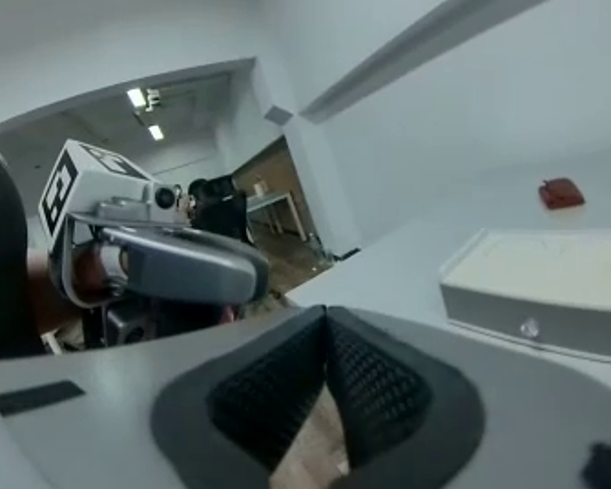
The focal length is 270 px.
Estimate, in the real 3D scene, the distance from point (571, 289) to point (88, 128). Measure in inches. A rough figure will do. Roughly 207 inches
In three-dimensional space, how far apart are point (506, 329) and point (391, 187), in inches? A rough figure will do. Roughly 61 inches
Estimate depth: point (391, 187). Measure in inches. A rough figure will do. Roughly 68 inches
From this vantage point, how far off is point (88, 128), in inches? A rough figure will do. Roughly 138 inches
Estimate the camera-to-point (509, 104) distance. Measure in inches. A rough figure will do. Roughly 33 inches
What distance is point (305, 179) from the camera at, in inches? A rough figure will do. Roughly 94 inches
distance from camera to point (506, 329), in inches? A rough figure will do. Roughly 11 inches
